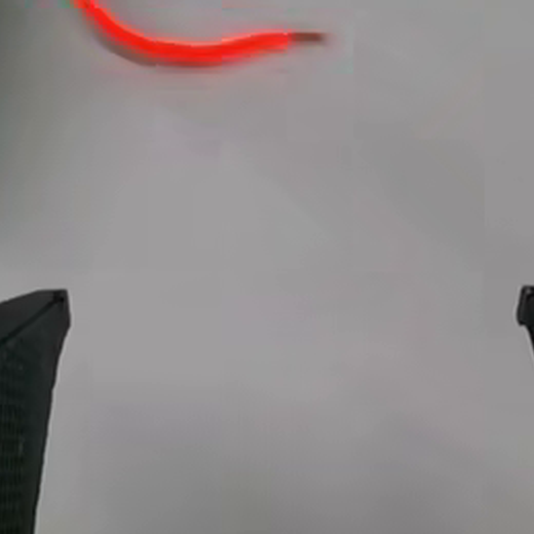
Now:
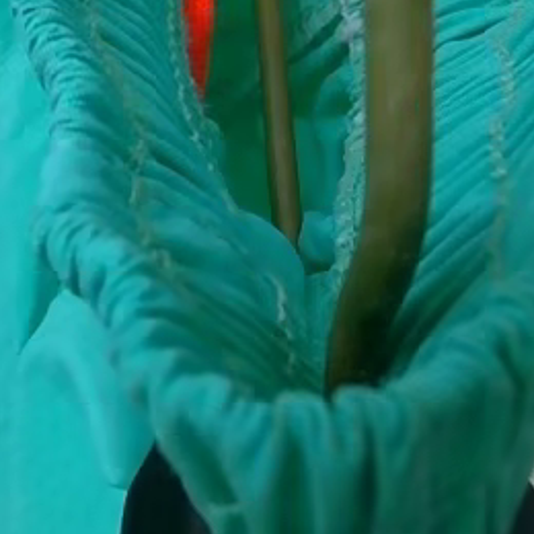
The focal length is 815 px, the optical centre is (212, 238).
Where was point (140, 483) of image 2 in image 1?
on the gripper
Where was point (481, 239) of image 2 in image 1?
moved
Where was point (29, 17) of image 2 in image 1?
moved
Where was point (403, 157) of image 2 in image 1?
moved
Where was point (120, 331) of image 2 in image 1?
moved
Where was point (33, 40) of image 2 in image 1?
moved
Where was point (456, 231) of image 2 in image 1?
moved
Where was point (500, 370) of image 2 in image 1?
on the gripper
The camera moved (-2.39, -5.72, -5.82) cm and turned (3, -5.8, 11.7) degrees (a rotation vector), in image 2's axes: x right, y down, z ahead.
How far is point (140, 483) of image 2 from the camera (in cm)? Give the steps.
In image 1: it moves with the camera, so can't triangulate
Depth ≈ 6.8 cm
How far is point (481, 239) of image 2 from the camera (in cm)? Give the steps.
In image 1: it moved, so can't triangulate
Depth ≈ 6.9 cm
